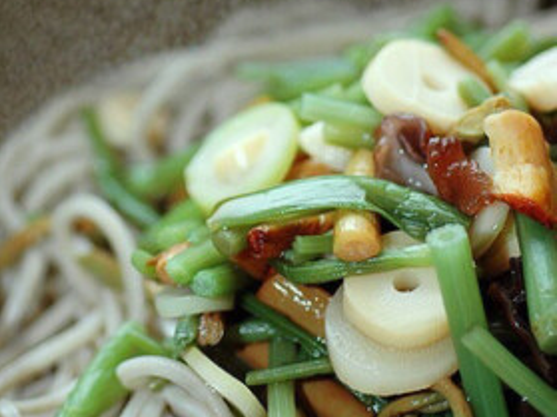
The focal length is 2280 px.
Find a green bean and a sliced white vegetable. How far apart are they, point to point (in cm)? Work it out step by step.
Green bean: pixel (474, 368), depth ≈ 31.1 cm
Sliced white vegetable: pixel (382, 360), depth ≈ 31.6 cm
Difference across the image ≈ 1.2 cm
Depth difference = 31.6 - 31.1 = 0.5 cm
Distance = √(difference across the image² + depth difference²) = √(1.2² + 0.5²) = 1.3 cm
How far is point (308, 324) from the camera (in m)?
0.32
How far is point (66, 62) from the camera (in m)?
0.38
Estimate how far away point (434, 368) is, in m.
0.32
